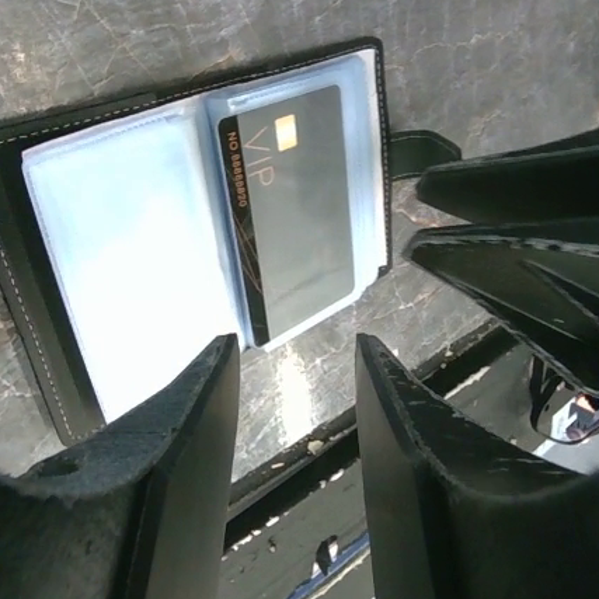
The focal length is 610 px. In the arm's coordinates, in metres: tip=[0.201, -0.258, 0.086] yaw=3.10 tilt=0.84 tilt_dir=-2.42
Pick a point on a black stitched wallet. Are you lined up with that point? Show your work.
Black stitched wallet: at (181, 206)
Where the gripper would land if it went straight down: (167, 275)
Offset right in the picture ≈ 0.006 m
Offset up in the picture ≈ 0.021 m
Picture right, in the arm's axes = (cos(yaw), sin(yaw)) = (cos(3.10), sin(3.10)) = (-0.999, 0.042)
Picture up, in the arm's axes = (-sin(yaw), cos(yaw)) = (-0.042, -0.999)
Move = offset right · picture right + offset up · picture up = 0.006 · (-0.999, 0.042) + 0.021 · (-0.042, -0.999) = (-0.007, -0.021) m
New position = tip + move = (0.201, -0.258) + (-0.007, -0.021) = (0.194, -0.279) m
Length of the move = √((-0.007)² + (-0.021)²) = 0.022 m
Lined up (within 0.02 m)? 0.022 ≥ 0.02, so no
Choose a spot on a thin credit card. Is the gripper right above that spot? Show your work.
Thin credit card: at (284, 136)
Where the gripper would land if it went straight down: (167, 275)
Offset right in the picture ≈ 0.043 m
Offset up in the picture ≈ 0.042 m
Picture right, in the arm's axes = (cos(yaw), sin(yaw)) = (cos(3.10), sin(3.10)) = (-0.999, 0.042)
Picture up, in the arm's axes = (-sin(yaw), cos(yaw)) = (-0.042, -0.999)
Move = offset right · picture right + offset up · picture up = 0.043 · (-0.999, 0.042) + 0.042 · (-0.042, -0.999) = (-0.045, -0.040) m
New position = tip + move = (0.201, -0.258) + (-0.045, -0.040) = (0.156, -0.298) m
Length of the move = √((-0.045)² + (-0.040)²) = 0.060 m
Lined up (within 0.02 m)? 0.060 ≥ 0.02, so no
